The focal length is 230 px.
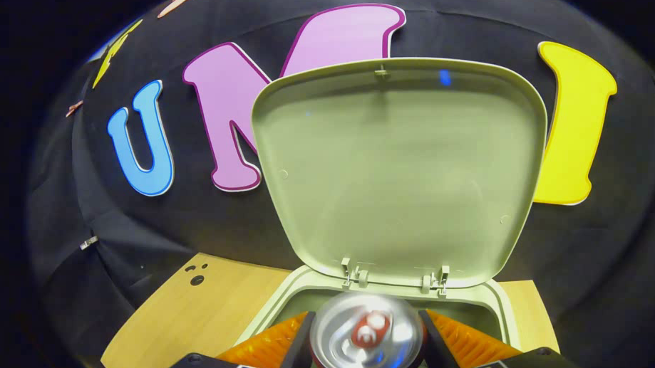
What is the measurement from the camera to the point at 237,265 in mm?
670

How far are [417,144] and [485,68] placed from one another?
0.219 ft

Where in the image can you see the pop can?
(366, 337)

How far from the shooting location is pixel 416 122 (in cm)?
11.8

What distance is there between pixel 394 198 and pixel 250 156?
27.0cm

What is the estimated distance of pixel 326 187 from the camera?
0.16m

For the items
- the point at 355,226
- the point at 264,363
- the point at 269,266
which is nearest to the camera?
the point at 264,363

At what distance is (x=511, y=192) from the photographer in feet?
0.36

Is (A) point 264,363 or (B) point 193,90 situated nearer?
(A) point 264,363

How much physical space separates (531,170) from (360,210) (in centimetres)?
12.0

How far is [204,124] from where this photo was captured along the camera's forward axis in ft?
1.11

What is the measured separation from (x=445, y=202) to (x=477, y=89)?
8.3cm

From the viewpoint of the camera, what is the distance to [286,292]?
17.4 cm

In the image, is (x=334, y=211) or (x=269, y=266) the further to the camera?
(x=269, y=266)

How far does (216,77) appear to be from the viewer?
28.6 cm

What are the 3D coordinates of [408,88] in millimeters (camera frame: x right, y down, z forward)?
(41, -61, 109)

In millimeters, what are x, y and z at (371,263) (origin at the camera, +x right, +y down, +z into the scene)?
(34, 71, 169)

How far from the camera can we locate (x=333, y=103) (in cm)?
12.8
